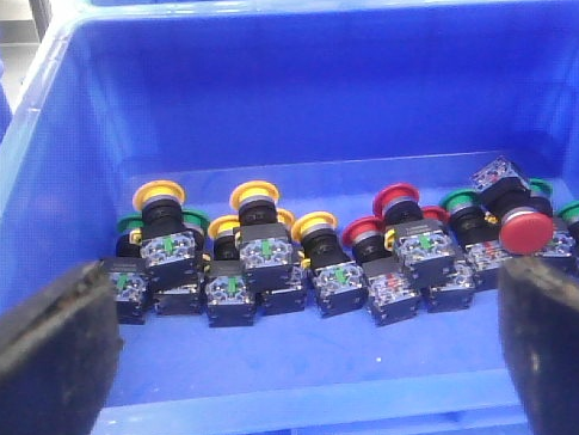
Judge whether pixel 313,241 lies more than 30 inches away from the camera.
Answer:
No.
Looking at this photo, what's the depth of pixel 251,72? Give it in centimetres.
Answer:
Pixel 251,72 appears at a camera distance of 46.7 centimetres.
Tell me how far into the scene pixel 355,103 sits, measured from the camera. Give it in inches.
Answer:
Measured from the camera, pixel 355,103 is 19.6 inches away.
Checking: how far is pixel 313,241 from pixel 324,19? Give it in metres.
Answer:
Going straight from pixel 313,241 to pixel 324,19 covers 0.171 metres.
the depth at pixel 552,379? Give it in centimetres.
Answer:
Pixel 552,379 has a depth from the camera of 8.9 centimetres.
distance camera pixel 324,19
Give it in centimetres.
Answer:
Relative to the camera, pixel 324,19 sits at a depth of 43.8 centimetres.
